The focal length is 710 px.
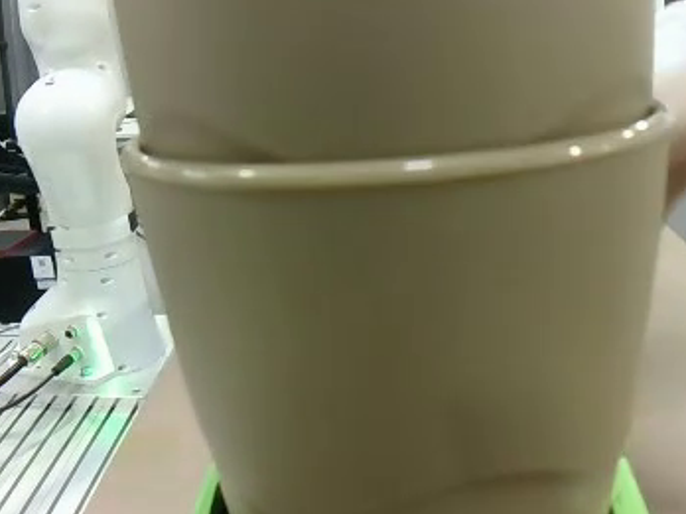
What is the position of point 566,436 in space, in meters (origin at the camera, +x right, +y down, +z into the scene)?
(0.027, 0.021, 0.079)

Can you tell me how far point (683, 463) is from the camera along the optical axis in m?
0.452

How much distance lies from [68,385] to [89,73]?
0.397m

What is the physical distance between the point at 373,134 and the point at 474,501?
46 mm

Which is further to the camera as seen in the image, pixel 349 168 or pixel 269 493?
pixel 269 493

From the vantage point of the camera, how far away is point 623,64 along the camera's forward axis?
0.066 metres

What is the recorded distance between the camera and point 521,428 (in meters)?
0.076

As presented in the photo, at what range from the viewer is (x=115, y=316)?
872 mm

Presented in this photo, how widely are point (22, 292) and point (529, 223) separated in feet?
7.830

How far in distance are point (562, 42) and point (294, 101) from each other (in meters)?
0.025

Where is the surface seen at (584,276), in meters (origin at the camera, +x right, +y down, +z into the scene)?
(0.025, 0.002, 0.070)

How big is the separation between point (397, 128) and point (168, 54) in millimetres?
24

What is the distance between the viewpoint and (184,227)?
0.072 m

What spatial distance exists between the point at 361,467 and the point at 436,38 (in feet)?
0.154

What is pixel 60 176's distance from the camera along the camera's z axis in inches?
30.79

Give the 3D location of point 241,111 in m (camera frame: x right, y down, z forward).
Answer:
(-0.010, -0.014, 0.064)

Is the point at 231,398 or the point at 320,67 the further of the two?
the point at 231,398

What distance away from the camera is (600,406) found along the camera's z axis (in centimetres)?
8.1

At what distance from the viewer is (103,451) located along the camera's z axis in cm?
74.4

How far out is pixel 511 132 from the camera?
6.3 cm
